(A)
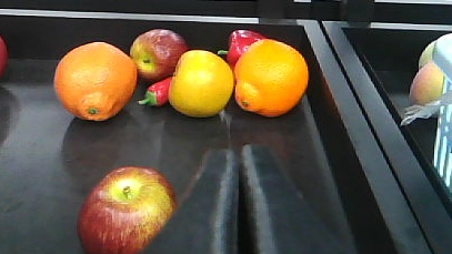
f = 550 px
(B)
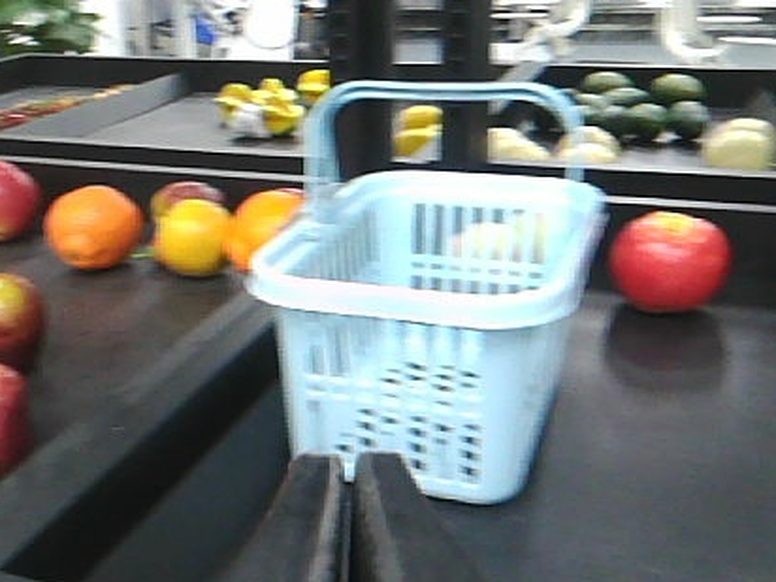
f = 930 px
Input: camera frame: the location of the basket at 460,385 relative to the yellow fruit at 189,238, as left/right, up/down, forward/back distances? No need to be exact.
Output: 23 cm to the right, 11 cm down, 41 cm back
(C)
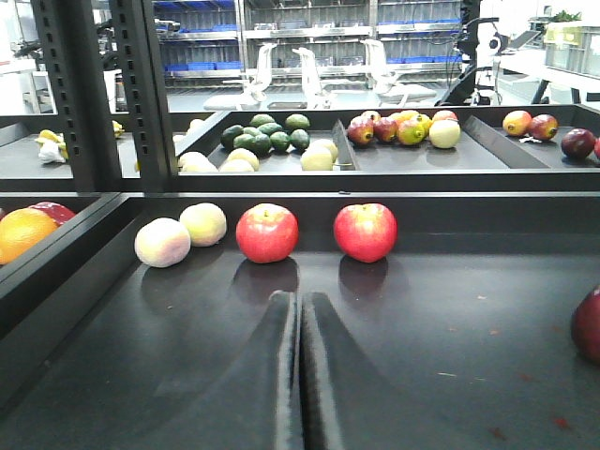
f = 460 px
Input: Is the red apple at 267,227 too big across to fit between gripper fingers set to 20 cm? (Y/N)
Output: N
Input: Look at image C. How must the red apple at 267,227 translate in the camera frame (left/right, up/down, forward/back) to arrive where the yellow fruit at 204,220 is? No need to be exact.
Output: 11 cm to the left, 1 cm up, 8 cm forward
